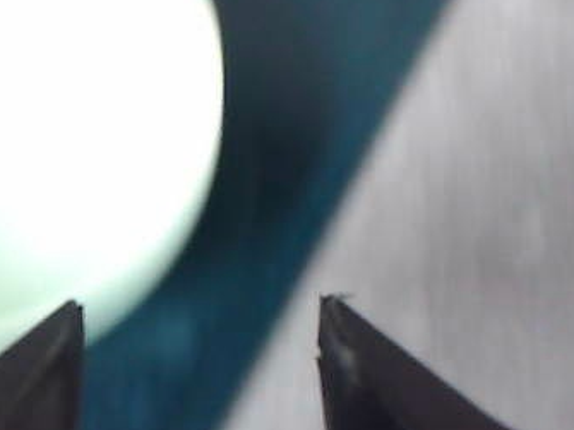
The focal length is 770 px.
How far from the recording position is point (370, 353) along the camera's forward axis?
0.108 meters

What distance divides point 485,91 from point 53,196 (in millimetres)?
136

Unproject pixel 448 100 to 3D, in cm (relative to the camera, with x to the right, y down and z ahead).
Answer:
(4.9, -3.5, 24.3)

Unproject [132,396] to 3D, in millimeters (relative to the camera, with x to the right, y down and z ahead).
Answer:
(-44, 52, 223)

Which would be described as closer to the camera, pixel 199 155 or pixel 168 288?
pixel 199 155

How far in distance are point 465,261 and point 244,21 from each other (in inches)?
3.94

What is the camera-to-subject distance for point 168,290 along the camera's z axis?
0.753 feet

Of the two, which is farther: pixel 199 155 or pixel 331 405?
pixel 199 155

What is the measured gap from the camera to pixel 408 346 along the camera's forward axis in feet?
0.749

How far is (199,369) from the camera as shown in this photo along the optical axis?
0.224 metres

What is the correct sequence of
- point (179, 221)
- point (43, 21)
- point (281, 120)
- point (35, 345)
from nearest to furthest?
1. point (35, 345)
2. point (179, 221)
3. point (43, 21)
4. point (281, 120)

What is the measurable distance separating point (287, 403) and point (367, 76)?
0.327 ft

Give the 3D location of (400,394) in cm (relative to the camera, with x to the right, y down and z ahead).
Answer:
(1.3, 2.1, 9.7)

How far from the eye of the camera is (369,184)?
0.238m

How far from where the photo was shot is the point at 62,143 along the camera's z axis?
23.2 cm

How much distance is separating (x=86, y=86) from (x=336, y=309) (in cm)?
13.4

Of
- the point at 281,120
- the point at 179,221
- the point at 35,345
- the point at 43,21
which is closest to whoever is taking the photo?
the point at 35,345

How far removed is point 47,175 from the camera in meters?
0.232

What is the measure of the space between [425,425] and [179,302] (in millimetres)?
147

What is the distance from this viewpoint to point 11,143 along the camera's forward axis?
0.232m

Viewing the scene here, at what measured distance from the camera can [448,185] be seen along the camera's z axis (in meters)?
0.237

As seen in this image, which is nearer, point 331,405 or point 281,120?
point 331,405

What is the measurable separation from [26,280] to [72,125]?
4.8cm
